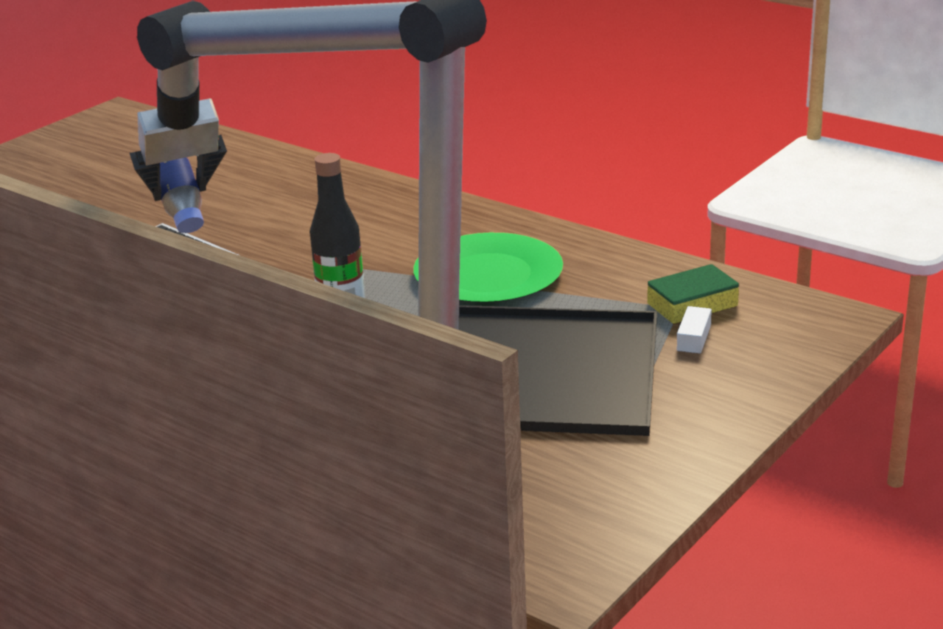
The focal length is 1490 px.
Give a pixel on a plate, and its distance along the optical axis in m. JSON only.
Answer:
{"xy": [504, 266], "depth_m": 1.984}

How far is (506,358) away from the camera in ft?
3.599

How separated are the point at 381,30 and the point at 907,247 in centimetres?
148.5

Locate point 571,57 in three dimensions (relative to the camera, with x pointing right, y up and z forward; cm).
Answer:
(32.1, 82.5, 479.0)

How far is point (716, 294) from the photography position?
1845 millimetres

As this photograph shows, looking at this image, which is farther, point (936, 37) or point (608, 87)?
point (608, 87)

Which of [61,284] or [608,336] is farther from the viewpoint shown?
[608,336]

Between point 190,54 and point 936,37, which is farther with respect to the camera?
point 936,37

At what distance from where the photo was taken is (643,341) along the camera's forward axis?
70.77 inches

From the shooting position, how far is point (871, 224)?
2606mm

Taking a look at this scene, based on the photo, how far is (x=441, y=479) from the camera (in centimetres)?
119.2

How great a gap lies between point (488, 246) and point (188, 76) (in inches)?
26.38

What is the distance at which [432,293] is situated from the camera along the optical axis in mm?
1407

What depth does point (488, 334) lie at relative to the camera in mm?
1828

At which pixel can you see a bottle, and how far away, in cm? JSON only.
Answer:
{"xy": [181, 194], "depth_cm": 161.3}

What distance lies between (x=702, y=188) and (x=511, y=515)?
2.801m

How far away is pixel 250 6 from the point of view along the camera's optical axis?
542.5cm

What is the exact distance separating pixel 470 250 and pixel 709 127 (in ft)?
7.700

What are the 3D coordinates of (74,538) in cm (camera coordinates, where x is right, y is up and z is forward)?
(-43.2, -24.3, 162.0)
